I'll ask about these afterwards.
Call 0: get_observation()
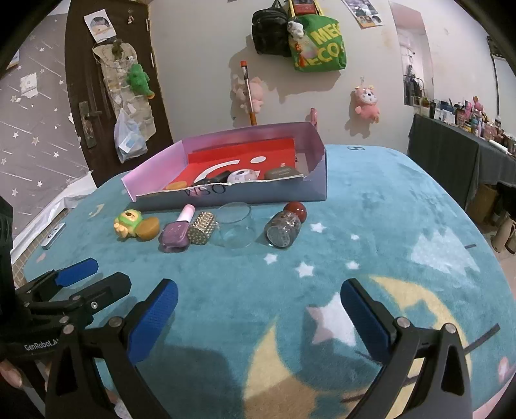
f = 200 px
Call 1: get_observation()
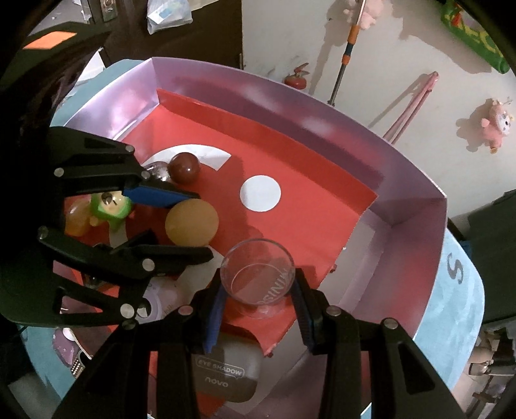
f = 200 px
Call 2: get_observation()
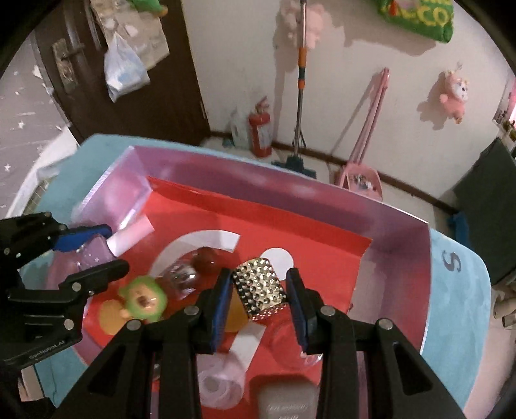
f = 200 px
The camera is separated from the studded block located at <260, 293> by 10.0 cm.
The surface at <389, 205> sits 12.6 cm from the camera.
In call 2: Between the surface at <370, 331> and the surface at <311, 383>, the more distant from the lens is the surface at <311, 383>.
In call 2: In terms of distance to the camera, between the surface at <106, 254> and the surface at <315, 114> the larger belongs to the surface at <315, 114>.
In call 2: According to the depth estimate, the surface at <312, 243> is 18.2 cm from the camera.
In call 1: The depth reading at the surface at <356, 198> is 13.6 cm.
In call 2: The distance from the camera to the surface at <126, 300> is 13.7 cm.
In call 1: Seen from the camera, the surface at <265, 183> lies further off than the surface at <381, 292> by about 4.7 cm.
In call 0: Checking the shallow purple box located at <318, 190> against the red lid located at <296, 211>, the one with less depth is the red lid.
